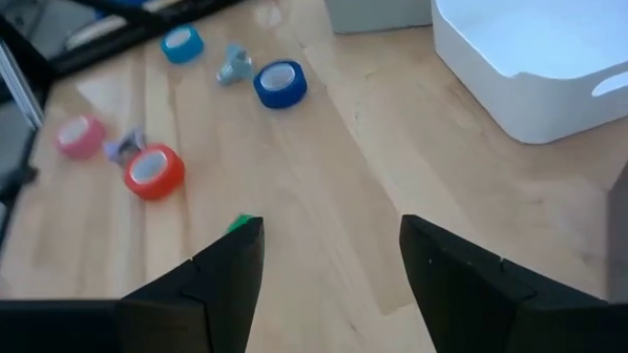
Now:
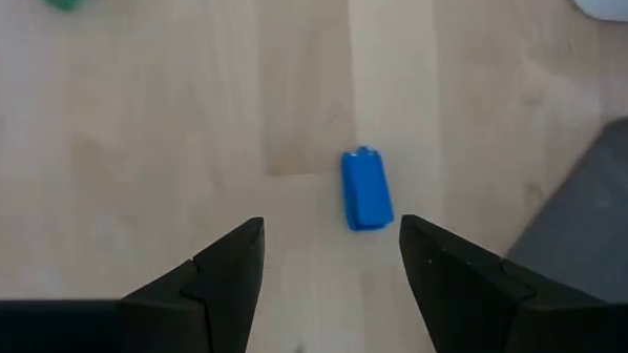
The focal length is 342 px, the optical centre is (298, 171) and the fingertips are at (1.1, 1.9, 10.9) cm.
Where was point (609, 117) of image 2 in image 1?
[606, 188]
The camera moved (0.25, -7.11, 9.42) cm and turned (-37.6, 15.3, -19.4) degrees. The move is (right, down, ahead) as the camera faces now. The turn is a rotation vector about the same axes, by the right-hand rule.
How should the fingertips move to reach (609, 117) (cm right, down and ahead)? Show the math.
In image 1: (606, 188)
Lens distortion: small
With the camera's turn undone = (606, 188) rotated by (37.6, -15.3, 19.4) degrees = (505, 48)
Parallax in x = 505 - 609 = -104 px
Pixels from centre = 505 - 298 = 207 px
Depth = (focal length * move right - pixels from centre * move ahead) / parallax = (342 * 0.25 - 207 * 9.42) / (-104) = (85.5 - 1949.94) / (-104) = -1864.44 / (-104) = 17.9 cm
Right of the camera ≈ 16.5 cm
Down from the camera ≈ -2.9 cm
From the fingertips = (right, down, depth) - fingertips = (16.5, -2.9, 17.9) - (1.1, 1.9, 10.9) = (15.4, -4.8, 7.0) cm
Is that point where the fingertips would close? no
